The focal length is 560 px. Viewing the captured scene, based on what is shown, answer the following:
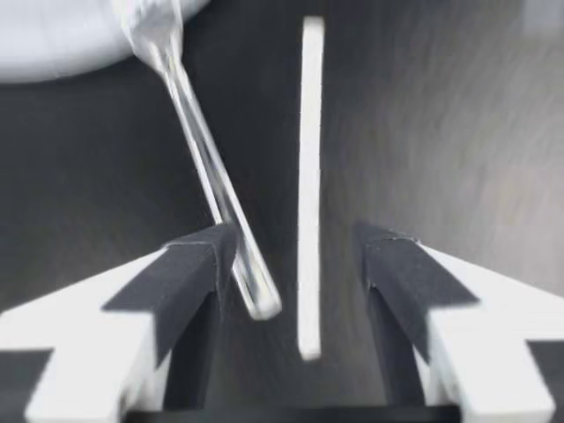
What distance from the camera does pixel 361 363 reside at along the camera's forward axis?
0.880 ft

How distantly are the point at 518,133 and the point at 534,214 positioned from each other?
3.9 cm

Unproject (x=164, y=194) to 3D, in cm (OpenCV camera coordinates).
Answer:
(-5.9, -0.6, 24.8)

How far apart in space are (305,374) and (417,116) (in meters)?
0.131

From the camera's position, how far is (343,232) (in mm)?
258

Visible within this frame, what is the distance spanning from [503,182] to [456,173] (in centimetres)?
2.3

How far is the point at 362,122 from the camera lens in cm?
24.9

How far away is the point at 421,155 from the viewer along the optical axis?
0.829 feet

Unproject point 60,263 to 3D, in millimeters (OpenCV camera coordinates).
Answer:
(-107, 25, 250)

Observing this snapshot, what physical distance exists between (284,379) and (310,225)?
7.5 cm

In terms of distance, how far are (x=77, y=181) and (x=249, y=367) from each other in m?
0.115

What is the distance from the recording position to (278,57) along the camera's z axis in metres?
0.241

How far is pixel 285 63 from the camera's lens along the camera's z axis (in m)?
0.241

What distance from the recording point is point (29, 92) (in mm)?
237

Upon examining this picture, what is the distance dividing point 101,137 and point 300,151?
86mm

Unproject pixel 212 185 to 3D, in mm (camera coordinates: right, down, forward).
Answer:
(-38, -10, 249)

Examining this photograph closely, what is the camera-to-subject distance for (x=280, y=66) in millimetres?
242

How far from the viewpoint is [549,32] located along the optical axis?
0.808 ft
